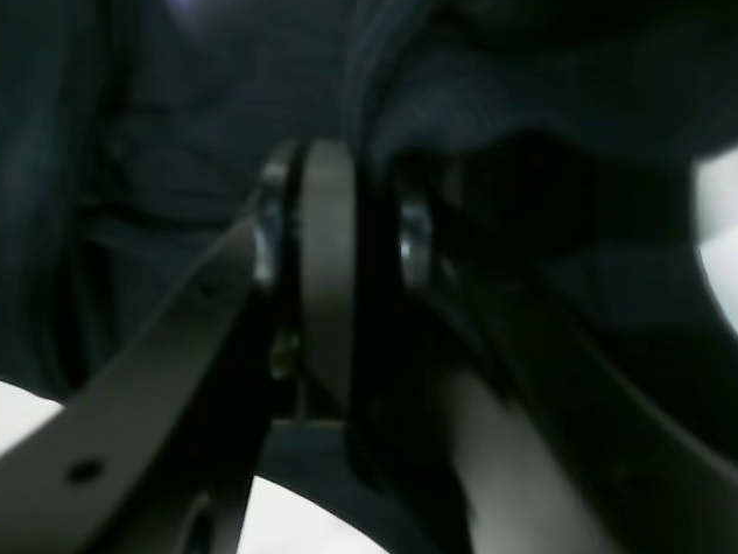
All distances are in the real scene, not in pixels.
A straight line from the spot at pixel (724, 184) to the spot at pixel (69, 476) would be 20 cm long.
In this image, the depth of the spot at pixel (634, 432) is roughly 6 cm.
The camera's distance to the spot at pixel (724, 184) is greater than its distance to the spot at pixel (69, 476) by 14 cm.
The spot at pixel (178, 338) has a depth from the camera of 8 cm.
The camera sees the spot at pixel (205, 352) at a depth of 7 cm.
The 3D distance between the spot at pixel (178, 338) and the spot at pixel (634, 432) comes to 5 cm.
